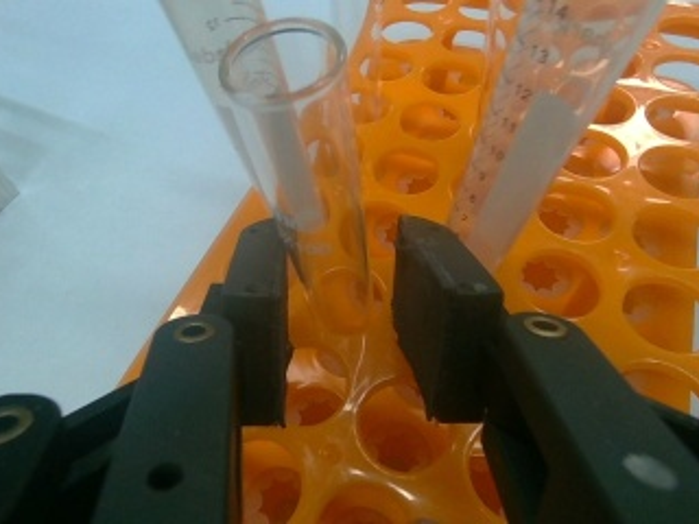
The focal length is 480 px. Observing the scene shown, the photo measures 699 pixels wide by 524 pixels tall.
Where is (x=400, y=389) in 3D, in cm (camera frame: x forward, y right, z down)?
(9.8, 1.0, 2.6)

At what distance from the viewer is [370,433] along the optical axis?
0.101 metres

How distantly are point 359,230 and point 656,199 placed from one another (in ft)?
0.282

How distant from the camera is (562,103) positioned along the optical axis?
7.5cm

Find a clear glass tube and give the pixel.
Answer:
[300,164]

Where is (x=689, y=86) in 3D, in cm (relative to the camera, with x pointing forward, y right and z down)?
(15.3, 10.2, -5.3)

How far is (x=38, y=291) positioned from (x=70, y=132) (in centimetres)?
9.6

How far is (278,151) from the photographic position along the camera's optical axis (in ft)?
0.224

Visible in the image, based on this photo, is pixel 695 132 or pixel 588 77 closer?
pixel 588 77

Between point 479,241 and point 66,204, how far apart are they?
0.609 feet

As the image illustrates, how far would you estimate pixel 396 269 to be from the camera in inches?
3.80

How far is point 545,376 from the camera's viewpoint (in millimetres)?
64

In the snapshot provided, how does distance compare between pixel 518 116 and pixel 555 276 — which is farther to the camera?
pixel 555 276

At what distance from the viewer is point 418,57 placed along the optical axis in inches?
6.56

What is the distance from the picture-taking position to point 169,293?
173mm

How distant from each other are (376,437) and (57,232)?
0.166m

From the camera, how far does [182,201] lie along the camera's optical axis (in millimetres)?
199

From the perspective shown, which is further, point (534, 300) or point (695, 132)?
point (695, 132)
